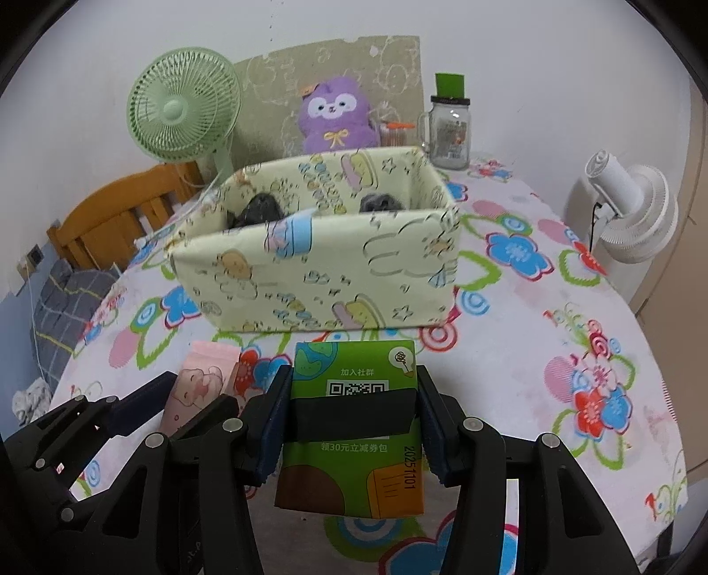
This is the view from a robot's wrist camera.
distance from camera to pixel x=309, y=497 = 7.6 cm
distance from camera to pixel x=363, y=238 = 14.2 cm
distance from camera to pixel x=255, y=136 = 52.1 cm
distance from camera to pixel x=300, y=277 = 16.5 cm
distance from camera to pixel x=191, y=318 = 24.6 cm
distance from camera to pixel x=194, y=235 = 18.3 cm
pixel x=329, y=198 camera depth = 27.5 cm
